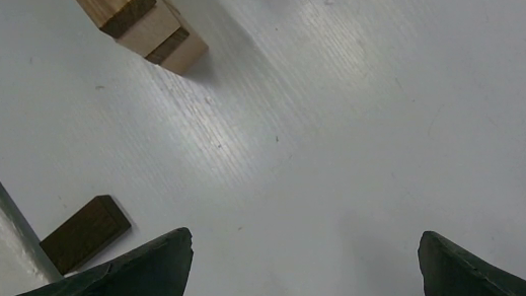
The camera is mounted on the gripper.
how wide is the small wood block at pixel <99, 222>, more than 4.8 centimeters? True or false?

false

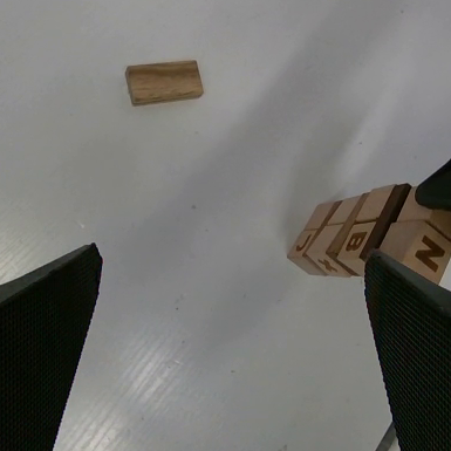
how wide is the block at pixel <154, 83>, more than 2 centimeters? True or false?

true

